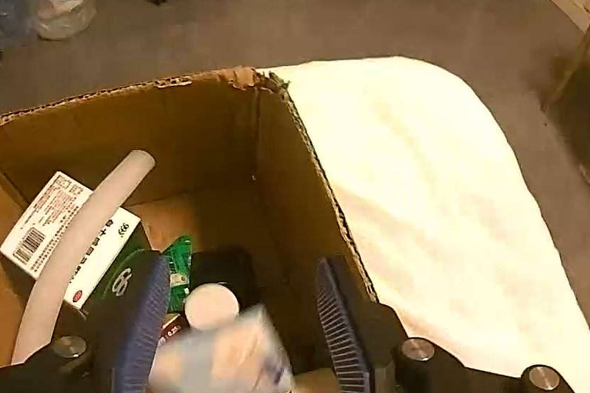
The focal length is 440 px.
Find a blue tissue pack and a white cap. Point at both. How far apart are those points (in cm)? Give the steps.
Blue tissue pack: at (220, 364), depth ≈ 22.7 cm
White cap: at (213, 307), depth ≈ 25.1 cm
Difference in the image plane ≈ 2.7 cm
Depth difference = 25.1 − 22.7 = 2.4 cm
Total distance = √(difference in the image plane² + depth difference²) = √(2.7² + 2.4²) = 3.6 cm
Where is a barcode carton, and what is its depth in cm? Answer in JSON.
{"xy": [63, 221], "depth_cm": 27.7}
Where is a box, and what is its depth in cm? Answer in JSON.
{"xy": [131, 136], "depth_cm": 31.0}
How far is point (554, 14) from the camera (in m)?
1.659
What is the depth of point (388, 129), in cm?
45.6
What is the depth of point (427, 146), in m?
0.446
